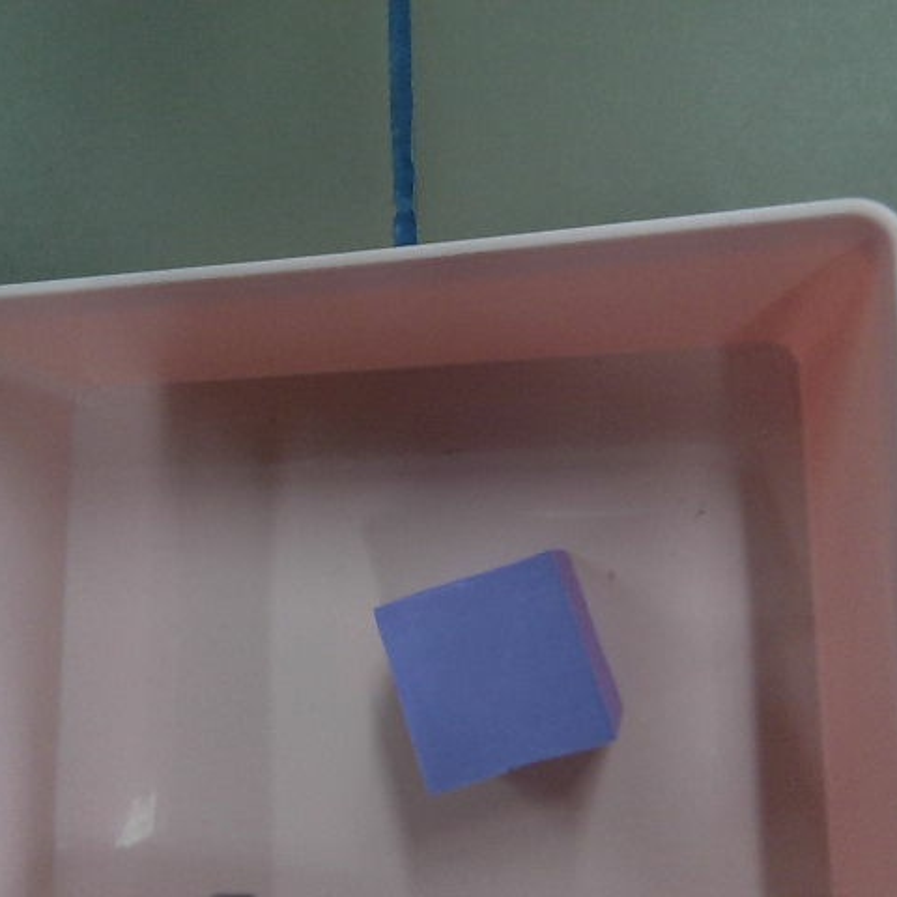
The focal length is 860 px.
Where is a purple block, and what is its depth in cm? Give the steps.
Location: (505, 686)
Endpoints: (471, 577), (529, 763)
Apparent size = sqrt((529 - 471)**2 + (763 - 577)**2) = 195 px
Physical size ~ 5.8 cm
Depth = focal length * physical size / apparent size = 860 * 5.8 / 195 = 25.6 cm
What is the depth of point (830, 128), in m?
0.328
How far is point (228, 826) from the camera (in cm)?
34.3
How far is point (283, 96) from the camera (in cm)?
38.3
